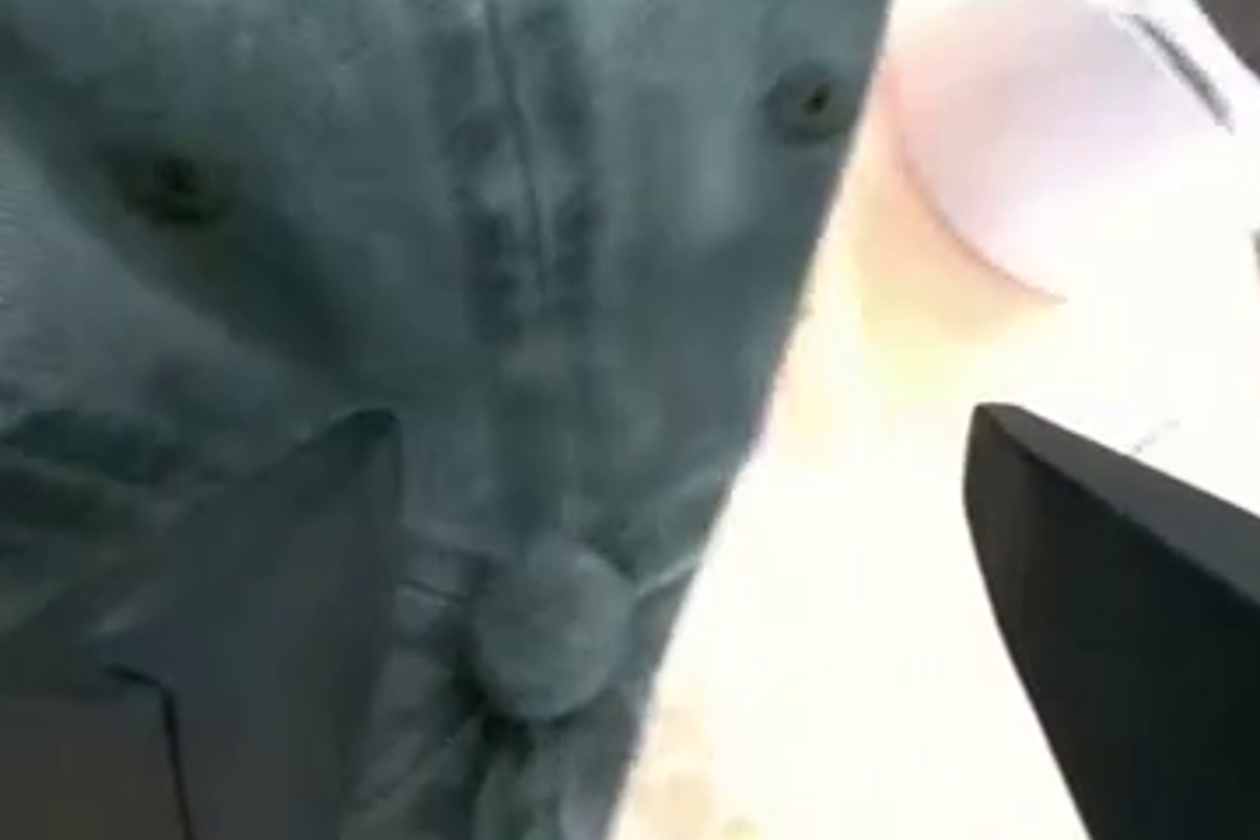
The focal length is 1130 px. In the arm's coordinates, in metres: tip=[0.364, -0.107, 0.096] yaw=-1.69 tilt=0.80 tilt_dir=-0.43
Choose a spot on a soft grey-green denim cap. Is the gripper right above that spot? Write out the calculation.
Soft grey-green denim cap: pixel (145, 148)
Going straight down, the gripper lands at: (652, 465)
Gap right in the picture: about -0.051 m
Gap up in the picture: about 0.019 m
Picture right, in the arm's axes = (cos(yaw), sin(yaw)) = (cos(-1.69), sin(-1.69)) = (-0.119, -0.993)
Picture up, in the arm's axes = (-sin(yaw), cos(yaw)) = (0.993, -0.119)
Move = gap right * picture right + gap up * picture up = -0.051 * (-0.119, -0.993) + 0.019 * (0.993, -0.119) = (0.025, 0.048) m
Goal = tip + move = (0.364, -0.107) + (0.025, 0.048) = (0.389, -0.059) m
Distance to move = sqrt(0.025^2 + 0.048^2) = 0.054 m
Lined up (within 0.02 m)? 0.054 >= 0.02, so no
